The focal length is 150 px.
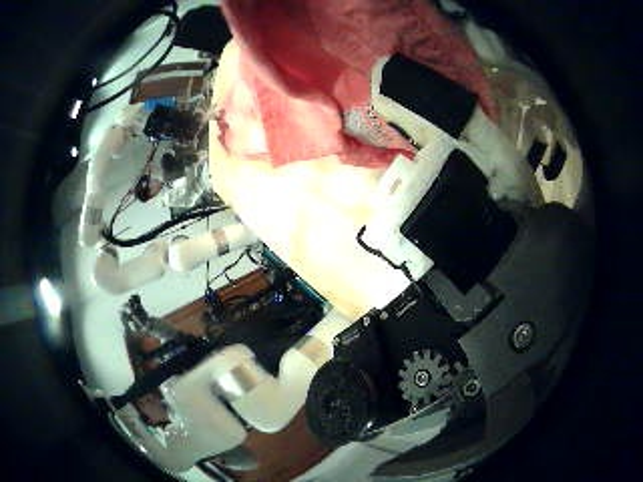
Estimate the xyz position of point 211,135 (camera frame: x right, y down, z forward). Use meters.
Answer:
(-0.476, -0.460, 0.515)

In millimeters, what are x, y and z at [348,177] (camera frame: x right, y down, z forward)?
(44, -83, 203)

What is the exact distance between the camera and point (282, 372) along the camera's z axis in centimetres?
20.0

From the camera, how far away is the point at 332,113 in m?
0.162

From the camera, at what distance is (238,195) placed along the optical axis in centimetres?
47.0

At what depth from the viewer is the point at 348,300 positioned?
0.929ft

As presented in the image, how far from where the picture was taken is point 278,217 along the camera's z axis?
350 millimetres

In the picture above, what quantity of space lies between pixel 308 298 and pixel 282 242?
0.220 m

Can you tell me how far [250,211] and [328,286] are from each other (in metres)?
0.322

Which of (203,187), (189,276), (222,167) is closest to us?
(222,167)

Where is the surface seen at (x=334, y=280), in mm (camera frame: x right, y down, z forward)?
(34, 85, 291)

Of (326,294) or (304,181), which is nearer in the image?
(304,181)

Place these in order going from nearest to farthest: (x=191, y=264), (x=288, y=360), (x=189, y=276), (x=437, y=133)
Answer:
(x=437, y=133) < (x=288, y=360) < (x=191, y=264) < (x=189, y=276)

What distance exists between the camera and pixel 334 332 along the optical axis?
27.5 cm

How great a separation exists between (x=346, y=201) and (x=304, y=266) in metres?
0.185

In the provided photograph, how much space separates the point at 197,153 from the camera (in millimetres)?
312

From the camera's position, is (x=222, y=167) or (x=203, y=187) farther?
(x=203, y=187)

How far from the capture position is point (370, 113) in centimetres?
14.9

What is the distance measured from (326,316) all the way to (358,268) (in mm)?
165

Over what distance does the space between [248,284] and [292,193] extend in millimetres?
1743

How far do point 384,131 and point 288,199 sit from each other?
0.707ft

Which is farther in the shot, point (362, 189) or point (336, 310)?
point (336, 310)

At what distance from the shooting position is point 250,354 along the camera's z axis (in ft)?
0.767
